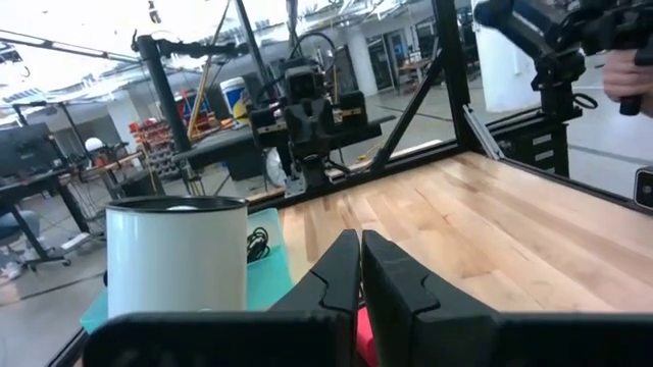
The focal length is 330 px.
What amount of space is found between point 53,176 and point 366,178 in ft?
13.300

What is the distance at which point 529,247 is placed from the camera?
1.303 ft

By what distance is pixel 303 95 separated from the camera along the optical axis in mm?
534

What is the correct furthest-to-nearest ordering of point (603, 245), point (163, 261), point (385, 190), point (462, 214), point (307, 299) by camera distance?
point (385, 190) → point (462, 214) → point (603, 245) → point (163, 261) → point (307, 299)

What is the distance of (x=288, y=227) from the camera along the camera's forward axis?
0.652 metres

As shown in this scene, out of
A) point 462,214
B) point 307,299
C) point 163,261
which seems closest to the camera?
point 307,299

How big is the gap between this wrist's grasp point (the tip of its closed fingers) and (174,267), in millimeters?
176

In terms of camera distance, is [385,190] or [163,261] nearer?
[163,261]

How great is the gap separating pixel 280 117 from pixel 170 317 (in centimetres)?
53.8

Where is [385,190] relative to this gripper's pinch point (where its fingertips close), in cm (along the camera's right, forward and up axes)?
(10.8, 59.3, 0.9)

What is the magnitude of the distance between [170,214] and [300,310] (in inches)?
8.01

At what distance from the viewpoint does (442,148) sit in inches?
31.61

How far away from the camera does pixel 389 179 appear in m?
0.747

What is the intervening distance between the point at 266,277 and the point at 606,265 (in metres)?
0.399

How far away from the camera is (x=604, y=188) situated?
1.515 feet

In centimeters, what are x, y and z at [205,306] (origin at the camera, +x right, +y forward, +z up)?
(-9.1, 24.2, -8.9)

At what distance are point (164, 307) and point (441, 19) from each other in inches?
28.46

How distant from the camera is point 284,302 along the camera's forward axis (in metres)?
0.062

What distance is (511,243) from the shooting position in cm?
41.4

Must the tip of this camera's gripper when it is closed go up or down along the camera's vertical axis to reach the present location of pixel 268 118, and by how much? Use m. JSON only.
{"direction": "up", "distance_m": 0.129}

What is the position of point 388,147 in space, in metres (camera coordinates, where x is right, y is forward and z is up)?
(0.135, 0.762, 0.088)

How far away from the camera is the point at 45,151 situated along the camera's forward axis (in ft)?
11.671

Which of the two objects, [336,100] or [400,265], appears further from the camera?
[336,100]

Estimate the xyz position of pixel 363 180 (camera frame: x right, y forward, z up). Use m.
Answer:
(0.080, 0.770, 0.011)

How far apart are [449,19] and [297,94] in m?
0.396

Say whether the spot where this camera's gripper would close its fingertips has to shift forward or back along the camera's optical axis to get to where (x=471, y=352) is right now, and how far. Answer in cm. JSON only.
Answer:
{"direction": "back", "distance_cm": 6.9}

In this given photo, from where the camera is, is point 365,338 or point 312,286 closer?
point 312,286
